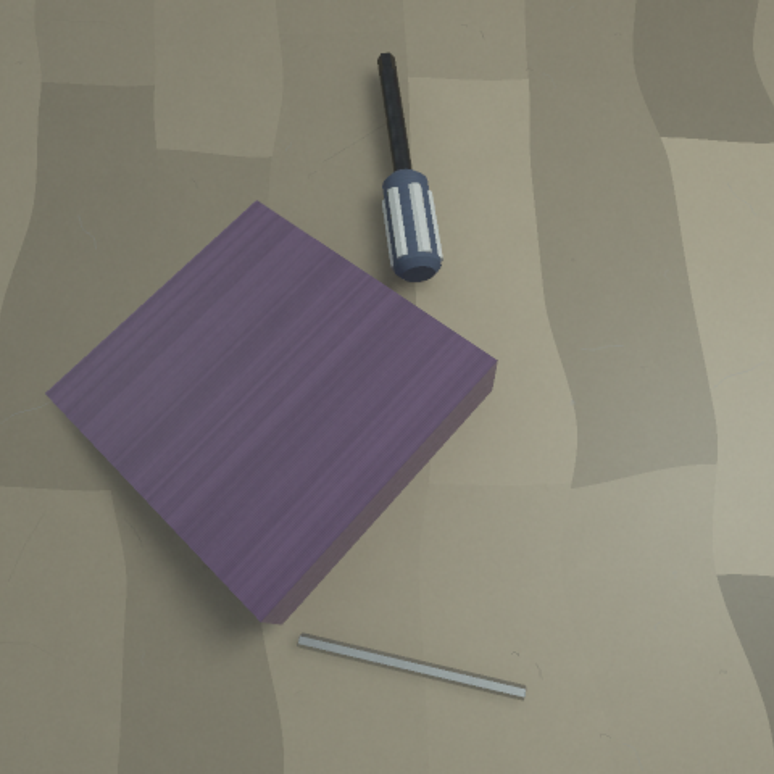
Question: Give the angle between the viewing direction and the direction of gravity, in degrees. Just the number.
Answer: 19

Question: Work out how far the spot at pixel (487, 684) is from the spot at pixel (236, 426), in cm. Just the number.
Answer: 13.3

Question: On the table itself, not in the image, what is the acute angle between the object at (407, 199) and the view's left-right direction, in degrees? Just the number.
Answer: 83

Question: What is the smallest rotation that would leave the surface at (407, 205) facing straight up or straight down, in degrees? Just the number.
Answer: 8

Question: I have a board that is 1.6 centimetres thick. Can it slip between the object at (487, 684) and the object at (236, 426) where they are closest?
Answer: no

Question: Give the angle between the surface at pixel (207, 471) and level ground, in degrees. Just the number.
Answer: 14

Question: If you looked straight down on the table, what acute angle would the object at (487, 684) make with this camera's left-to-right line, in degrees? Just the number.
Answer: 14

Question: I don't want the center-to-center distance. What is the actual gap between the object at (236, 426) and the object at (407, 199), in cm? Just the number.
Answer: 1.0

